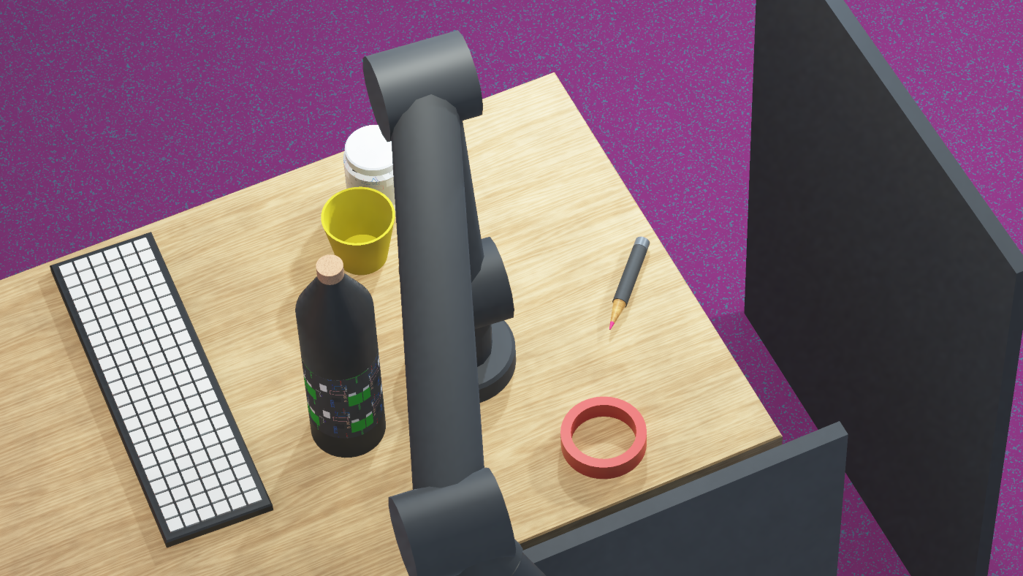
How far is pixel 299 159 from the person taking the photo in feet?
17.395

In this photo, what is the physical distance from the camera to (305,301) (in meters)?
3.952

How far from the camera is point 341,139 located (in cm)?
532.2

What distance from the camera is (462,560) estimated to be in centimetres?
367.3

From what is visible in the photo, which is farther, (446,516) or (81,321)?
(81,321)

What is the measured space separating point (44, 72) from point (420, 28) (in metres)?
0.576

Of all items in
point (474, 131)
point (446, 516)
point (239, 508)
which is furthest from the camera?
point (474, 131)

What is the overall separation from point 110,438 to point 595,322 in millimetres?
590

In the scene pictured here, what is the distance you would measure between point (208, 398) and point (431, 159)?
50.1 centimetres

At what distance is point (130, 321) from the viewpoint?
4.243 m

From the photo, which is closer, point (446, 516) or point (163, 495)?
point (446, 516)

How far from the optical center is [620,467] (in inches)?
161.08

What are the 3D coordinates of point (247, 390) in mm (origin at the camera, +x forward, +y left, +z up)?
(4195, 312, -121)

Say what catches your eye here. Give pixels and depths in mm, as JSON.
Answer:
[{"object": "marker", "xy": [629, 278], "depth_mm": 4255}]

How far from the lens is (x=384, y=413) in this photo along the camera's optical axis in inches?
163.06

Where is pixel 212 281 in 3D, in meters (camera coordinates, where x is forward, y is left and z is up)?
(4.294, 0.361, 0.008)

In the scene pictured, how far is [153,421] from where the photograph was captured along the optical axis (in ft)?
13.620

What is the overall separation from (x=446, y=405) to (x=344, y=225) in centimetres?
62.9
